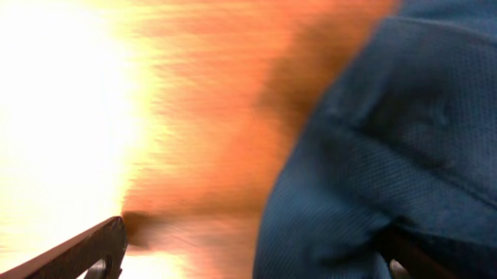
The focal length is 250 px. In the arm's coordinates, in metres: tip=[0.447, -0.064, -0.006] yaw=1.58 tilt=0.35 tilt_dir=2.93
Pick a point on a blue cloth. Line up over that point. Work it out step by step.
Blue cloth: pixel (390, 166)
Spot straight below the gripper: (244, 217)
Error right in the image: about 0.056 m
Error up in the image: about 0.024 m
Image right, in the arm's axes = (cos(yaw), sin(yaw)) = (cos(1.58), sin(1.58)) = (-0.009, 1.000)
Image up, in the arm's axes = (-sin(yaw), cos(yaw)) = (-1.000, -0.009)
Move = error right * image right + error up * image up = 0.056 * (-0.009, 1.000) + 0.024 * (-1.000, -0.009) = (-0.025, 0.056) m
Goal = tip + move = (0.447, -0.064) + (-0.025, 0.056) = (0.422, -0.008) m
Distance to move = sqrt((-0.025)^2 + 0.056^2) = 0.061 m
Lined up before the move (within 0.02 m)? 0.061 >= 0.02, so no
